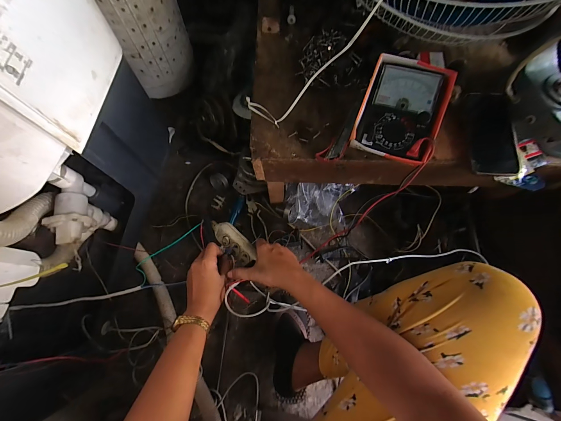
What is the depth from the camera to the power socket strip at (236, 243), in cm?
52.9
